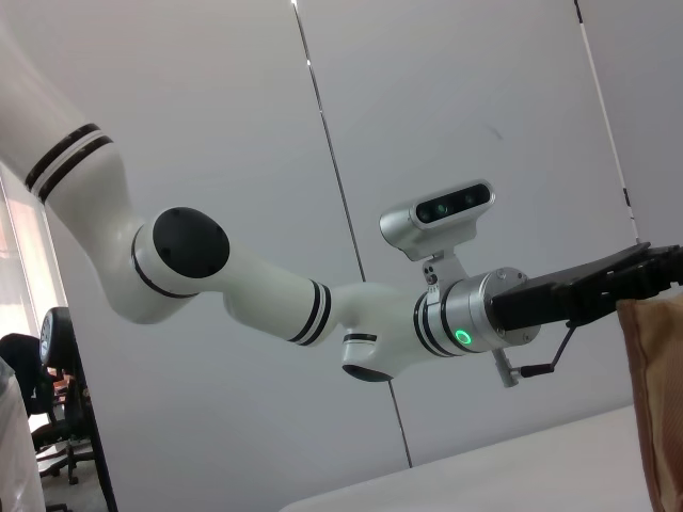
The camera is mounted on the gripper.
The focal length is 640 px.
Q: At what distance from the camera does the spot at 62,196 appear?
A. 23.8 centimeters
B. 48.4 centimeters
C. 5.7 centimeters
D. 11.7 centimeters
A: B
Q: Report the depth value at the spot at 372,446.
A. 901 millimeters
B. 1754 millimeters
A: A
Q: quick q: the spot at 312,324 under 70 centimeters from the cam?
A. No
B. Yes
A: B
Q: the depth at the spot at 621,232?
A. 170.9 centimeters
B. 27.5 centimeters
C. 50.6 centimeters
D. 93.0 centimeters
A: D
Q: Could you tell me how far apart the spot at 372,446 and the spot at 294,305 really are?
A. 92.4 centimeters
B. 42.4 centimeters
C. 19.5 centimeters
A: B
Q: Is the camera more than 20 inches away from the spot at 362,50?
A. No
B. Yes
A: B
